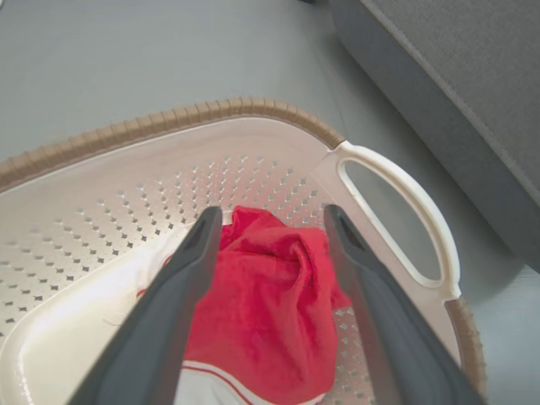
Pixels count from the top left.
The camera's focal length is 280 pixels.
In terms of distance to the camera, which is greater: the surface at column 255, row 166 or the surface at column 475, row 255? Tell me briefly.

The surface at column 475, row 255, it's more distant.

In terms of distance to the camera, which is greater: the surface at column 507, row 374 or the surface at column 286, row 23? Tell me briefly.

The surface at column 286, row 23, it's more distant.

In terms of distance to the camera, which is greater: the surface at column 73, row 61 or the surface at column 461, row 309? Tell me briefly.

The surface at column 73, row 61, it's more distant.

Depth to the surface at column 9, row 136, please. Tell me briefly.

Approximately 28.0 cm.

